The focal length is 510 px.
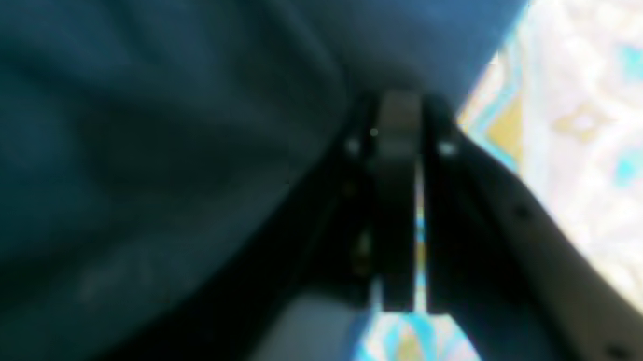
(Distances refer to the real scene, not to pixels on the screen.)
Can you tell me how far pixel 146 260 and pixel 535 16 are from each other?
0.424 feet

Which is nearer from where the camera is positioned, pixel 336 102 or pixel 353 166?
pixel 353 166

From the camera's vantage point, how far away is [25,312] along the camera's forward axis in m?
0.16

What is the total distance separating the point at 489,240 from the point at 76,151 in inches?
4.66

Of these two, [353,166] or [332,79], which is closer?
[353,166]

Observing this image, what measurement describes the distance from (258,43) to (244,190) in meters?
0.04

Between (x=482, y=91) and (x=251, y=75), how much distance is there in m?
0.07

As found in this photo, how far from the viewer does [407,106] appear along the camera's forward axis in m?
0.10

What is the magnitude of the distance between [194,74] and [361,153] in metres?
0.07

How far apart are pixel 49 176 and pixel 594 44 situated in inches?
6.21

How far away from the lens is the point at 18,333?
0.16m

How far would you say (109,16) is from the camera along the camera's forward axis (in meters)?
0.14

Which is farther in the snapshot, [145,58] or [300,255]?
[145,58]

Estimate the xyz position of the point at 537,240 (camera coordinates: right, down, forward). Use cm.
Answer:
(3.1, 0.9, 7.1)

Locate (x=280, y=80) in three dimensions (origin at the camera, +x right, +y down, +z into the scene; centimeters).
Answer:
(-1.0, -2.7, 14.0)

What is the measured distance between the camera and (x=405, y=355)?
0.16 m

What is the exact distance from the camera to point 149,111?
146 millimetres

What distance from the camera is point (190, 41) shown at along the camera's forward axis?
141 millimetres

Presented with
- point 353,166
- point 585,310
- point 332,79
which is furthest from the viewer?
point 332,79

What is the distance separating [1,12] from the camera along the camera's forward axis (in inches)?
5.59

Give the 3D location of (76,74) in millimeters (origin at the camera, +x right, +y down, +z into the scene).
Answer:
(-63, -28, 145)

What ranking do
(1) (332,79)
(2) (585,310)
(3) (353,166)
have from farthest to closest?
(1) (332,79) → (3) (353,166) → (2) (585,310)

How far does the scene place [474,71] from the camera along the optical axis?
13.8 centimetres
